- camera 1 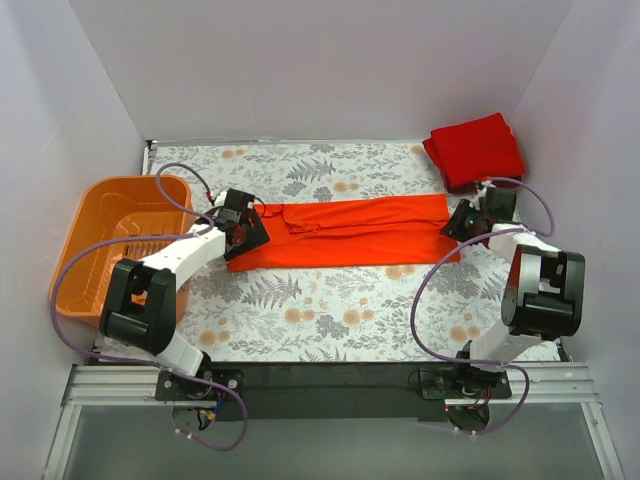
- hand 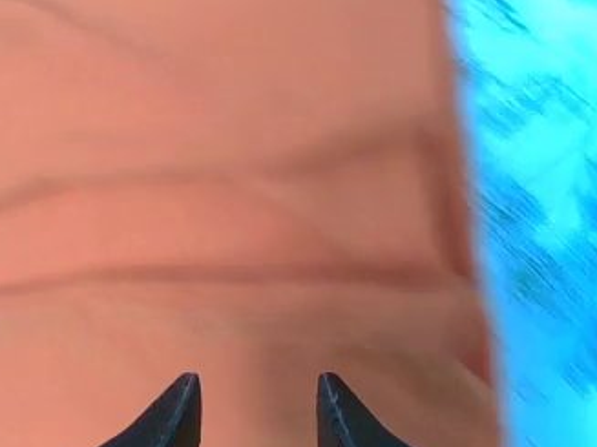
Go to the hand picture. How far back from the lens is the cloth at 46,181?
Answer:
approximately 20.1 cm
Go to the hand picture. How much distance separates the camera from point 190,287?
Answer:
approximately 19.1 cm
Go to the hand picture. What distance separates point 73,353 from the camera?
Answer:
approximately 20.5 cm
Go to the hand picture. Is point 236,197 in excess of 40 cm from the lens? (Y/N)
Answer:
N
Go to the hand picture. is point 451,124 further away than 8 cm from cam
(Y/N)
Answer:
Y
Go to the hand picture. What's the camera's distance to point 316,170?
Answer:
approximately 17.8 cm
